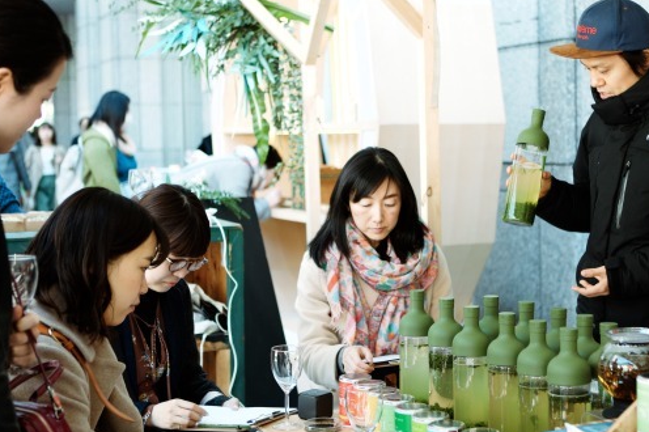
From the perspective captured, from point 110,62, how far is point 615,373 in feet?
44.7

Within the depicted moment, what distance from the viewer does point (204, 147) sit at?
7162 millimetres

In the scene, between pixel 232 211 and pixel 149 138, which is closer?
pixel 232 211

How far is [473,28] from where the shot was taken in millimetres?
5630

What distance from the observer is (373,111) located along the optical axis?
5.19 meters

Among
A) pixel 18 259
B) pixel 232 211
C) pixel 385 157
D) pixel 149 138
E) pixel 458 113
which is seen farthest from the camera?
pixel 149 138

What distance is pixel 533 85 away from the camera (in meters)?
6.04

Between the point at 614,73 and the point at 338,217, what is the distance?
0.94 m

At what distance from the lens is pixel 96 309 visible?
209 cm

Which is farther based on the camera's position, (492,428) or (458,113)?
(458,113)

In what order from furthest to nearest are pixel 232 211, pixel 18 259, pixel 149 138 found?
pixel 149 138
pixel 232 211
pixel 18 259

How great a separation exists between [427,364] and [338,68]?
3.57 metres

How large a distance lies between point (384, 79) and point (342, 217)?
2.15 meters

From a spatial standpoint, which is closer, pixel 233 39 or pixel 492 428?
pixel 492 428

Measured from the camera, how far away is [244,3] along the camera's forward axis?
5.36 m

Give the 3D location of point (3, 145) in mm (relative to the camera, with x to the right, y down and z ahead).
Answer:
(-533, -116, 1721)

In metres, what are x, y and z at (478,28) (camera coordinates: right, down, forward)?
(0.85, -1.04, 5.64)

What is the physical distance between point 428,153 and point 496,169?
175 centimetres

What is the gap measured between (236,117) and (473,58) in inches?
75.0

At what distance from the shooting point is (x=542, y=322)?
198cm

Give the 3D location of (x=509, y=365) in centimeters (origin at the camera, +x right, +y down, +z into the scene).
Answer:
(37, 30, 206)

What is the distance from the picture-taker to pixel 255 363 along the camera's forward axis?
4.58m

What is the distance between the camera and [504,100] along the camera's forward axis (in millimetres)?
6325
